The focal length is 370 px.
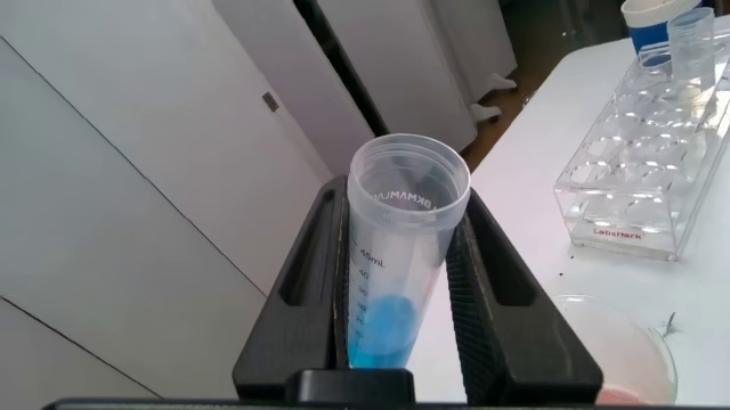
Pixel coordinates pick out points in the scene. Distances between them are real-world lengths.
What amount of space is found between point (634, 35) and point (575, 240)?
0.319m

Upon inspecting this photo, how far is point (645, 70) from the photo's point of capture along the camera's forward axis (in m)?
0.386

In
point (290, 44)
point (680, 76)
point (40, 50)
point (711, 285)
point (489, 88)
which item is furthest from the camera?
point (489, 88)

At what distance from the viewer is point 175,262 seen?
3.401ft

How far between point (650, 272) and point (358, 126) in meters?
0.956

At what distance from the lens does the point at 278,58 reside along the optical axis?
104.0 cm

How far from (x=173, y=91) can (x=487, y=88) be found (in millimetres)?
1855

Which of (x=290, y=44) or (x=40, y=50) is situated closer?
(x=40, y=50)

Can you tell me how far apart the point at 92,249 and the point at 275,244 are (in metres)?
0.459

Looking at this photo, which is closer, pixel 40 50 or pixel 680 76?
pixel 680 76

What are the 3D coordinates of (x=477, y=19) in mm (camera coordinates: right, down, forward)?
(666, -1030, 2050)

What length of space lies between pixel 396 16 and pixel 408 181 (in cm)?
160.9

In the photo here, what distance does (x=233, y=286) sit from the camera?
1.134 meters

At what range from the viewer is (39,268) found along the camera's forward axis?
87.9 cm

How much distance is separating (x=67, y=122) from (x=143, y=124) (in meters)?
0.164

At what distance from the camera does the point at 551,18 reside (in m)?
2.585

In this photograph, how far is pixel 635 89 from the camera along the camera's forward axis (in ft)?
1.226

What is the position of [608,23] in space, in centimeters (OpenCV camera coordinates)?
(88.1, -63.6, 128.5)

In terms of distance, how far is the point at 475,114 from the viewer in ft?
6.500

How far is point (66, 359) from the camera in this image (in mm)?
912

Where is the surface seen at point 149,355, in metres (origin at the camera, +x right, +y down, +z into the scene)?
(-0.594, 0.435, 1.043)

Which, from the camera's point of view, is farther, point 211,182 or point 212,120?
point 211,182

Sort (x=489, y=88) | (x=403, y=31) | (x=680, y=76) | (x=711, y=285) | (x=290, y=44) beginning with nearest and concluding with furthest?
(x=711, y=285), (x=680, y=76), (x=290, y=44), (x=403, y=31), (x=489, y=88)
